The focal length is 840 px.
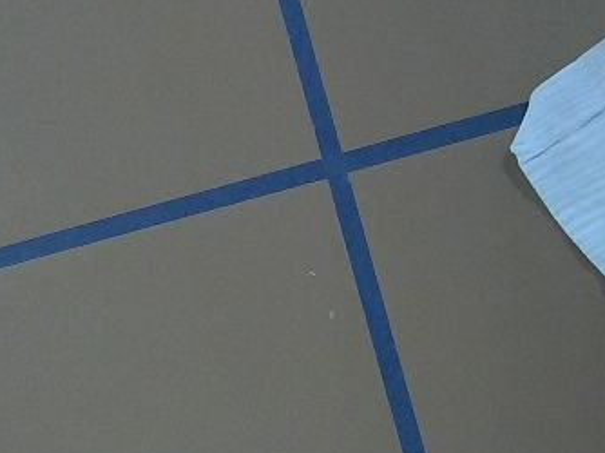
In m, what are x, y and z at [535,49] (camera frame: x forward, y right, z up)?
(0.398, 0.109, 0.083)

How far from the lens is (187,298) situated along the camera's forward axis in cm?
39.5

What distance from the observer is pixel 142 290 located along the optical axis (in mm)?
397

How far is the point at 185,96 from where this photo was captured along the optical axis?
0.405 m

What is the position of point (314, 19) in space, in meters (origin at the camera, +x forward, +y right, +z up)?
(0.405, 0.006, 0.100)

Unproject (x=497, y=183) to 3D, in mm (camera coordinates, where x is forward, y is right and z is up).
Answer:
(393, 90, 20)

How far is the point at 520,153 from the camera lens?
0.390m

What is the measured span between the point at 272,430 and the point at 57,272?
4.97 inches

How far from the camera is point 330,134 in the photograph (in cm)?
39.9

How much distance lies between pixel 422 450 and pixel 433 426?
0.038ft

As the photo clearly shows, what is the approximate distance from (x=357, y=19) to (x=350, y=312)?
0.140 m

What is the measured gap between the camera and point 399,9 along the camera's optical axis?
0.403 metres

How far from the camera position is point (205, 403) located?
1.279 feet

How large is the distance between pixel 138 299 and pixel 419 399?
5.44 inches

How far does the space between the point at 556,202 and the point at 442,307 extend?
71 mm

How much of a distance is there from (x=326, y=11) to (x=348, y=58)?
26 mm

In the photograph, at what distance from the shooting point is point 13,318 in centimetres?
39.9

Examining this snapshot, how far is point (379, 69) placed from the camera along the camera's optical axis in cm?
40.1
